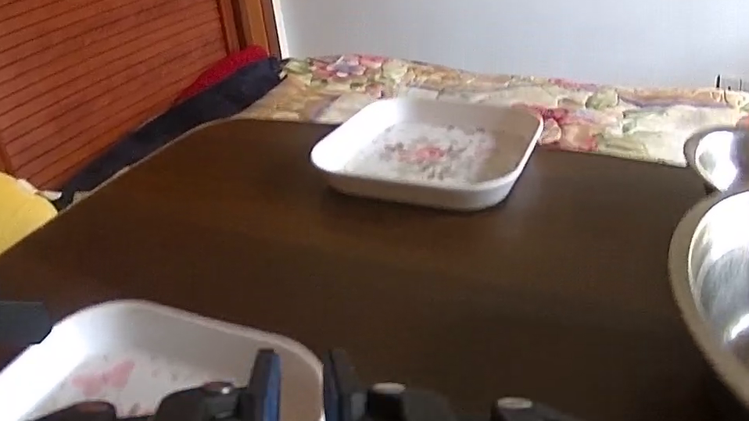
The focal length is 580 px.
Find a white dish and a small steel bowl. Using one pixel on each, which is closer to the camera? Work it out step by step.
White dish: at (430, 152), depth ≈ 42.7 cm
Small steel bowl: at (729, 156), depth ≈ 30.1 cm
Comparison: 30.1 < 42.7
Closer: small steel bowl
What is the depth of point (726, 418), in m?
0.175
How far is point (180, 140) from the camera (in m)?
0.545
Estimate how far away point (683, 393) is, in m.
0.199
